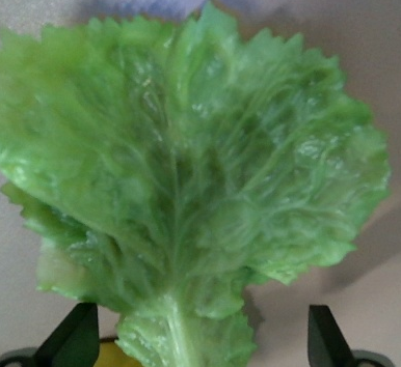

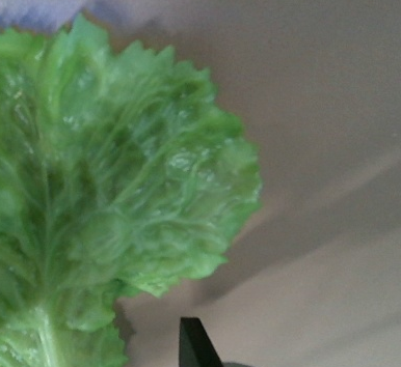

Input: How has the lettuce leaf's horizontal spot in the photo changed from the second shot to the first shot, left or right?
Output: Right.
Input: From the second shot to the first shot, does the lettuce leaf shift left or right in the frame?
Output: Right.
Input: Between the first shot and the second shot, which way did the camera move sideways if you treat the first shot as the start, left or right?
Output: Right.
